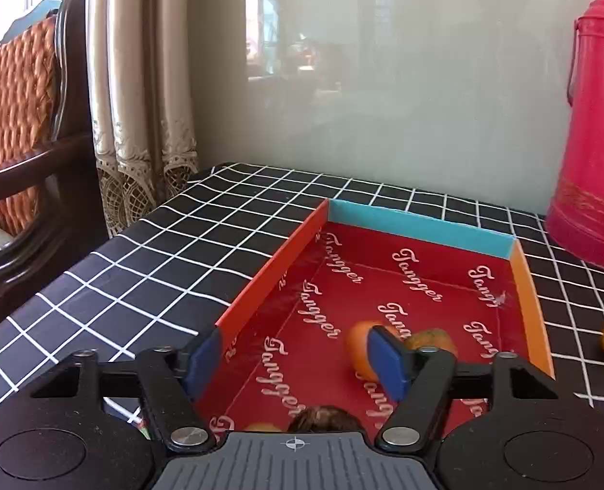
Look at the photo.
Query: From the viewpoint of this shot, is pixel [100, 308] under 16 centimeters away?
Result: nope
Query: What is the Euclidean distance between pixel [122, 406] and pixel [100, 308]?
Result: Roughly 10.5 centimeters.
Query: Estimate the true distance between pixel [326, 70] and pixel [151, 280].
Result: Best guess: 38.7 centimeters.
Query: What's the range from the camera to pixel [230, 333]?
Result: I'd say 17.6 centimeters.
